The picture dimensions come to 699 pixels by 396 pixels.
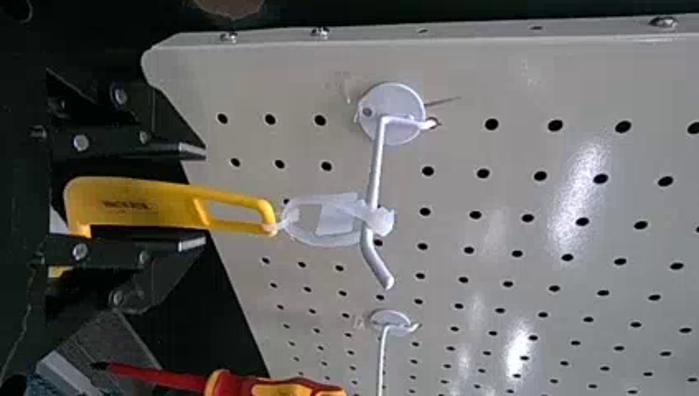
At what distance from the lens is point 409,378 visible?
1.113 feet

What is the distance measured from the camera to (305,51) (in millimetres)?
171

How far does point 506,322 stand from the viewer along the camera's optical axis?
262 mm

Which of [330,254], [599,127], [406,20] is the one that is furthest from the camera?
[330,254]

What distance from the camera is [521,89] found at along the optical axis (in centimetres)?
16.2

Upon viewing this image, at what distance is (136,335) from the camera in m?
0.551

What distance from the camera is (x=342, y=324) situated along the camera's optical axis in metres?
0.304

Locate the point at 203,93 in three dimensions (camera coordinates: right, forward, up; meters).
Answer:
(-0.080, 0.195, 0.057)

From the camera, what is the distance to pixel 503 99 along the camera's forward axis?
16.6 cm

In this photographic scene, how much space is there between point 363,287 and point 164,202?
0.175 metres

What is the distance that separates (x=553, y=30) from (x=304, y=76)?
11.5cm

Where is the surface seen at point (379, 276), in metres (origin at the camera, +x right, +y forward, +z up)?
(0.009, 0.106, -0.024)

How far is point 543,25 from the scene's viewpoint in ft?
0.530

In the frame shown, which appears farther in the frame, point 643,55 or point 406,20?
point 406,20

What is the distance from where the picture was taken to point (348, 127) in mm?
191

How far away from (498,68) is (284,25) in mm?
121

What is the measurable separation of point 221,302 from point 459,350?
0.888 feet

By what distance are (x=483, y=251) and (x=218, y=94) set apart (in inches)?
7.20

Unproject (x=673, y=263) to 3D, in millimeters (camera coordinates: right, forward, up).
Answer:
(186, 203, -38)

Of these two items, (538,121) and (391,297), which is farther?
(391,297)

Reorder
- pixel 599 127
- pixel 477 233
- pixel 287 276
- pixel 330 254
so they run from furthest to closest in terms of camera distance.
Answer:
pixel 287 276, pixel 330 254, pixel 477 233, pixel 599 127

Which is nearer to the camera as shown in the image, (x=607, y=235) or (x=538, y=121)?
(x=538, y=121)

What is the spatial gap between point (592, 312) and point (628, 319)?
0.023 metres
